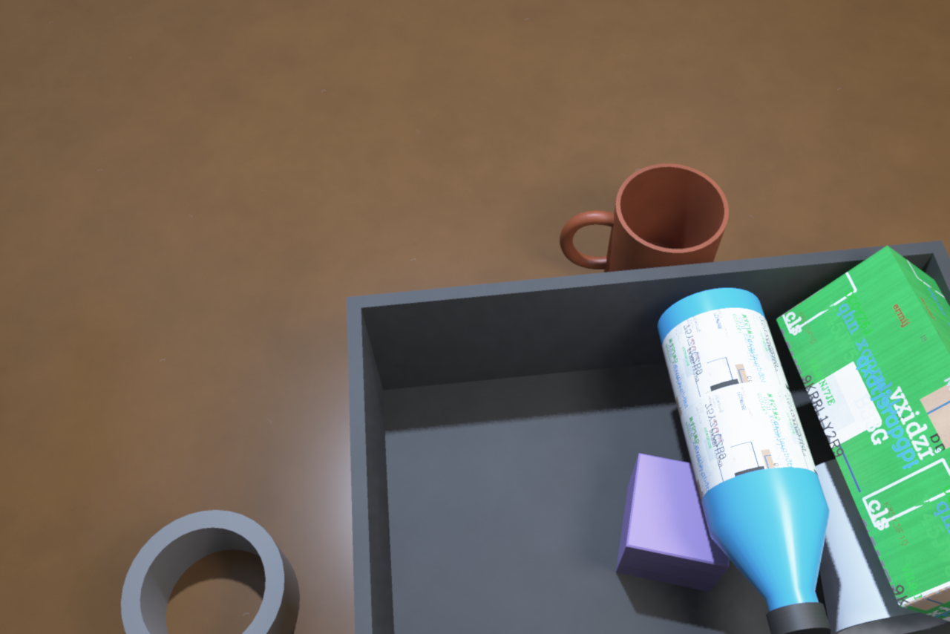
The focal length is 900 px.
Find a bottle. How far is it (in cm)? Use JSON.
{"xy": [749, 451], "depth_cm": 49.3}
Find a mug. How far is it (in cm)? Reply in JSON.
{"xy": [657, 219], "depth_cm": 69.2}
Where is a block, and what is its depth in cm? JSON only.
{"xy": [668, 527], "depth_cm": 53.9}
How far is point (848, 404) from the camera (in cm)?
52.1
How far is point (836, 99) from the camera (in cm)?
79.5
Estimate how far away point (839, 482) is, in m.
0.552
